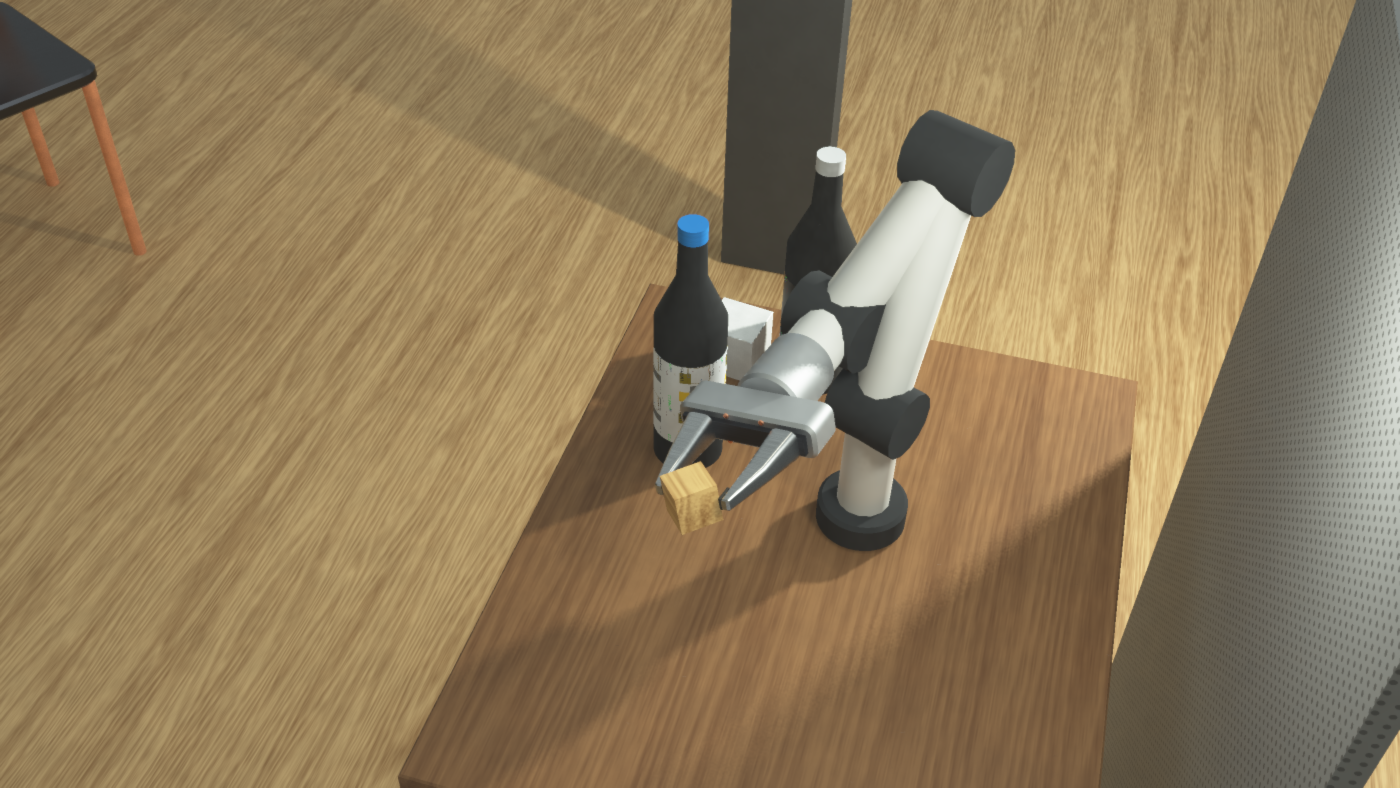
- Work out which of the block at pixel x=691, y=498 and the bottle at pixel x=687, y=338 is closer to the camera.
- the block
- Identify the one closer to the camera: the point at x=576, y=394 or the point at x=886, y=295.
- the point at x=886, y=295
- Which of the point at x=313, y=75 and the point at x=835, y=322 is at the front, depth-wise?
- the point at x=835, y=322
